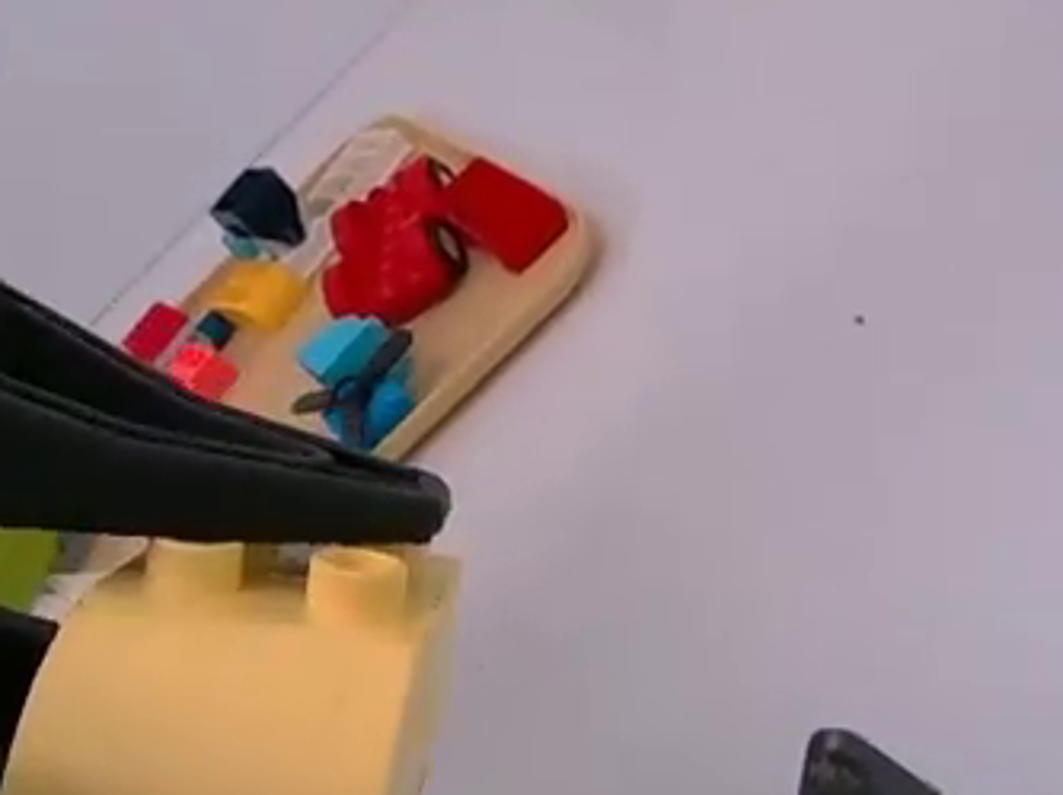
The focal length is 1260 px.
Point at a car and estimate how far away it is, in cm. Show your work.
Pixel: (403, 253)
Edges: (322, 299), (444, 218)
Apparent size = sqrt((444 - 322)^2 + (299 - 218)^2) = 146 px
True size: about 6.5 cm
Depth = focal length * true size / apparent size = 1260 * 6.5 / 146 = 56.1 cm
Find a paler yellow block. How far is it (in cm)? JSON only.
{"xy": [225, 732], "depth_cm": 10.5}
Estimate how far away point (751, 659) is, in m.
0.322
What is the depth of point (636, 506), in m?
0.388
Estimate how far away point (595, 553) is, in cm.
38.6
